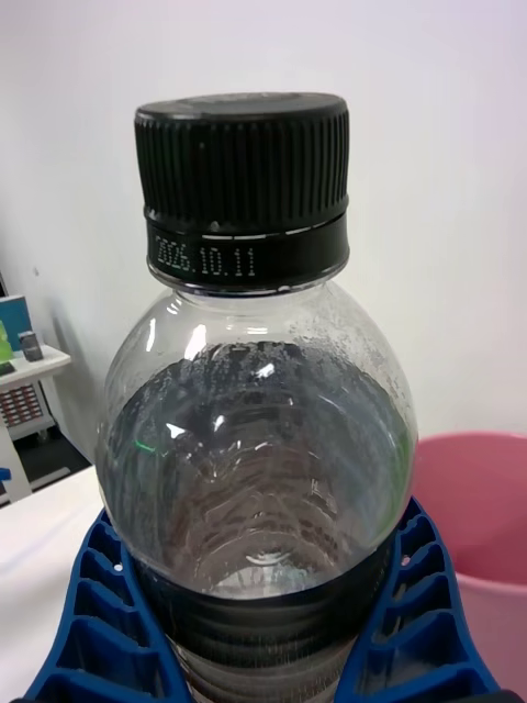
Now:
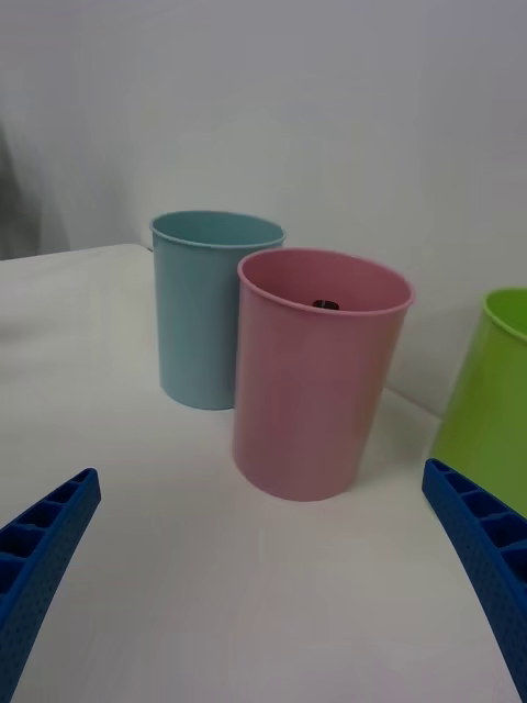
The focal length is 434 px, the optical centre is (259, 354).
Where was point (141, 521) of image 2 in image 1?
out of view
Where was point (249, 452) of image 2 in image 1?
out of view
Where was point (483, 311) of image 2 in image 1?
out of view
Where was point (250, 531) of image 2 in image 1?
out of view
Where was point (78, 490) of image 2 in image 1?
on the gripper
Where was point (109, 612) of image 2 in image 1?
out of view
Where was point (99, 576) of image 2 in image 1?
out of view
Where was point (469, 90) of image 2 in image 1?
out of view
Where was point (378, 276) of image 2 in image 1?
out of view
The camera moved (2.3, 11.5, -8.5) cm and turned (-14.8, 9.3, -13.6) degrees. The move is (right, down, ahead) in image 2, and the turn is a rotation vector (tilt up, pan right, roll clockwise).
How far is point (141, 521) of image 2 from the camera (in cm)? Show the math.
Match in image 1: out of view, so can't triangulate
Estimated depth ≈ 40.9 cm
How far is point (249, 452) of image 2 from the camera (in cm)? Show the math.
Match in image 1: out of view, so can't triangulate
Estimated depth ≈ 45.2 cm
